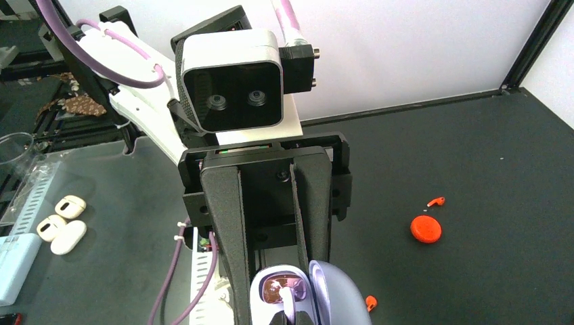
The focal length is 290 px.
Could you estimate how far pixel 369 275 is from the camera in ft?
1.586

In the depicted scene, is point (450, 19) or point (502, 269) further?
point (450, 19)

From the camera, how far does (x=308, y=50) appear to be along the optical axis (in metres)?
0.134

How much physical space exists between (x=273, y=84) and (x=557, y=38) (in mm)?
882

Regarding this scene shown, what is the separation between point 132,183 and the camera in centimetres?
64.2

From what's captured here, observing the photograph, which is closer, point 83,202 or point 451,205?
point 451,205

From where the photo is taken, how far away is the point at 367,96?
2.559ft

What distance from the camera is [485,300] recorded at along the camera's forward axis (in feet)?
1.461

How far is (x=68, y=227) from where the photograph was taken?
55.7 cm

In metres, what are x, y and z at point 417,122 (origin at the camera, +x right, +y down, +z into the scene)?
(0.325, -0.100, 0.707)

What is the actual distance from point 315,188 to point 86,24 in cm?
38.5

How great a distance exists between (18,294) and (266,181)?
603mm

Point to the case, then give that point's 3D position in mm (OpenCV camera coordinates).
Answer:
[267,301], at (-7, 59, 124)

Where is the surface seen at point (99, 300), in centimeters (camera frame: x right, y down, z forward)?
(-30.8, 23.0, 48.4)

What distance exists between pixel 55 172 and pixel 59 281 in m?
0.290

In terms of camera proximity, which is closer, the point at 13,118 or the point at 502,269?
the point at 502,269

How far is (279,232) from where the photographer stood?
0.172m

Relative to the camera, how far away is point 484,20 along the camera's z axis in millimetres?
664
